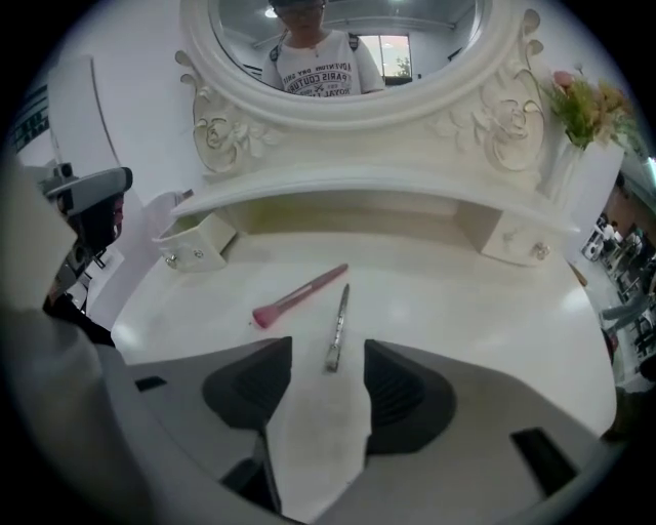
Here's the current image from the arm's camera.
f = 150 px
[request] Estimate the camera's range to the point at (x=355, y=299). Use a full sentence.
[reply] In camera coordinates, the point at (x=355, y=299) has a depth of 15.5 cm.
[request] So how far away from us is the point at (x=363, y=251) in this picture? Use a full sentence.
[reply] The point at (x=363, y=251) has a depth from the camera of 20.0 cm.
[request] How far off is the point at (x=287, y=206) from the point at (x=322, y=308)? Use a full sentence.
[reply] From the point at (x=322, y=308) to the point at (x=287, y=206) it is 23.4 cm.
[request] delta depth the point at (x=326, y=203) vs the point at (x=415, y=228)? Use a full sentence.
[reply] Compared with the point at (x=415, y=228), the point at (x=326, y=203) is farther from the lens by 6.1 cm.
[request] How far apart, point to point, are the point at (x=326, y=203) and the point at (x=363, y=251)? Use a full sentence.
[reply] Measured in 3D, the distance from the point at (x=326, y=203) to the point at (x=363, y=251) is 13.8 cm.
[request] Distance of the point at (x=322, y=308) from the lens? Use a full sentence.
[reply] The point at (x=322, y=308) has a depth from the camera of 15.3 cm.
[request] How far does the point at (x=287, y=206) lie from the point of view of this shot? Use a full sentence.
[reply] The photo places the point at (x=287, y=206) at a depth of 30.1 cm.
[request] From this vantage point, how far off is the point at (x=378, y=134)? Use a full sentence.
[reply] Along the camera's viewing axis, the point at (x=378, y=134) is 18.3 cm out.
